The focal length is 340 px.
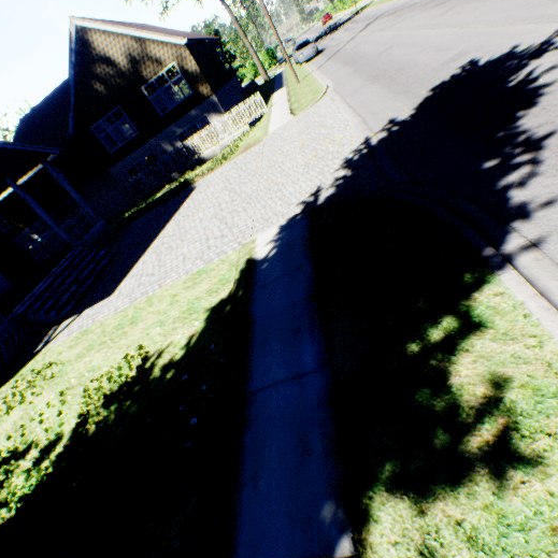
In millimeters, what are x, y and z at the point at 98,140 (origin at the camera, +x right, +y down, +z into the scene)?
(-13487, -10286, 25555)

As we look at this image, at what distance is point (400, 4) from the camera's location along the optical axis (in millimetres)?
27830

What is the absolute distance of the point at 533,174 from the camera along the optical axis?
474 centimetres

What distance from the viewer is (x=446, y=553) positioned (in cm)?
217

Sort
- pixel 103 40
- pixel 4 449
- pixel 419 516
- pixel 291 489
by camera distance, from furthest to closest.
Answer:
1. pixel 103 40
2. pixel 4 449
3. pixel 291 489
4. pixel 419 516

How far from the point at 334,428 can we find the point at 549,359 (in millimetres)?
1840

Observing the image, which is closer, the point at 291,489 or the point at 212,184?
the point at 291,489

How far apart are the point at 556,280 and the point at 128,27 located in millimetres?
27638

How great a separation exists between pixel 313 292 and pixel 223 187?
31.5 feet

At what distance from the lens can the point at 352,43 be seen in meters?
25.9

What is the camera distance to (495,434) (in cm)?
255

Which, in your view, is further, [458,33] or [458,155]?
[458,33]

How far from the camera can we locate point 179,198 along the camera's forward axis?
54.5ft

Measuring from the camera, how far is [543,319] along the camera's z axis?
3045 millimetres

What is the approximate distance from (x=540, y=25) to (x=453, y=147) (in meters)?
5.41

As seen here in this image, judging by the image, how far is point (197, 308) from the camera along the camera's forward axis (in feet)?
22.5

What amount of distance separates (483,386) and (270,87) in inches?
1522

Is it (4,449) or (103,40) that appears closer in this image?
(4,449)

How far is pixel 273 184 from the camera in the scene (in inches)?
404

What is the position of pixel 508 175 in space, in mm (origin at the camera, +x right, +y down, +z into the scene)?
(3170, -1423, 4981)

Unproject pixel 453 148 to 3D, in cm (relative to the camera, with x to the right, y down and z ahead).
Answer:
(307, -229, 632)

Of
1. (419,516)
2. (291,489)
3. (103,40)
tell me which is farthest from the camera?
(103,40)

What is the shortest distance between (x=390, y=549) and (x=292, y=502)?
0.87 meters
